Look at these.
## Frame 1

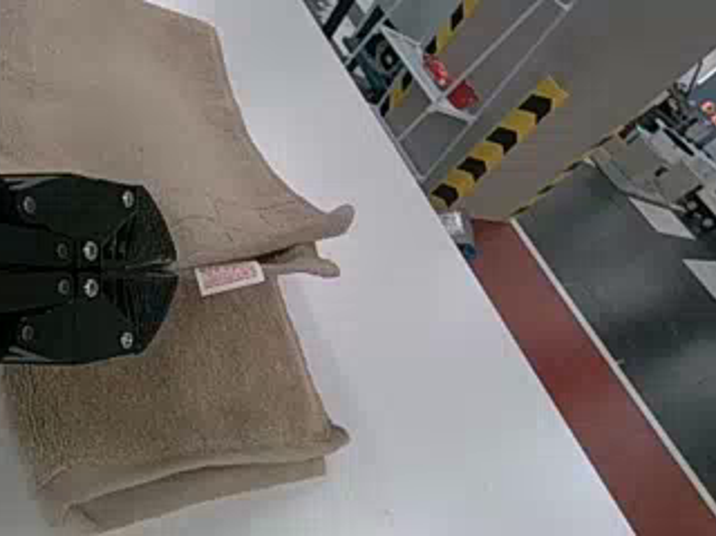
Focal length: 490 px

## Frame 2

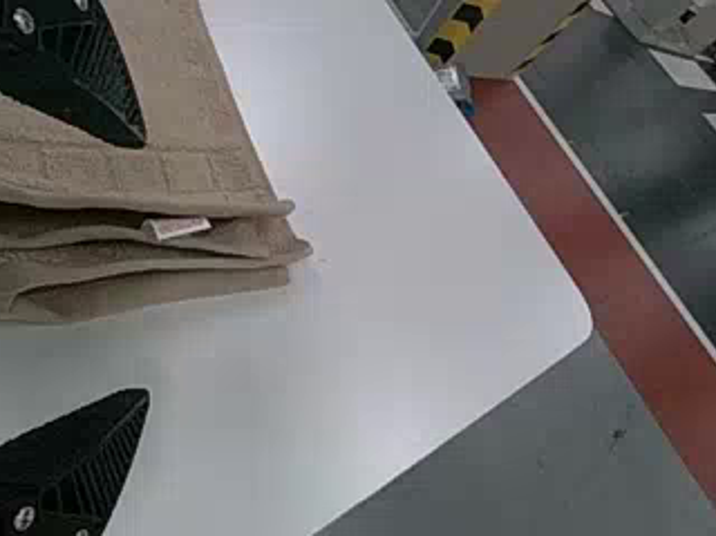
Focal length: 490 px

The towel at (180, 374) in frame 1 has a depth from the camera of 0.8 ft.
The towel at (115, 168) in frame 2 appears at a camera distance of 0.8 ft.
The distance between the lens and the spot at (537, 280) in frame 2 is 1.5 ft.
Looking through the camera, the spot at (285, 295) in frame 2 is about 1.0 ft away.
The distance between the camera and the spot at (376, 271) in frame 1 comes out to 1.4 ft.
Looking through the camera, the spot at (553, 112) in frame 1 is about 7.2 ft away.
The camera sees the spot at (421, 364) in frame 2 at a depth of 1.1 ft.
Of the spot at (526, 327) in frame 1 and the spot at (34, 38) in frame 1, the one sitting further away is the spot at (526, 327) in frame 1.
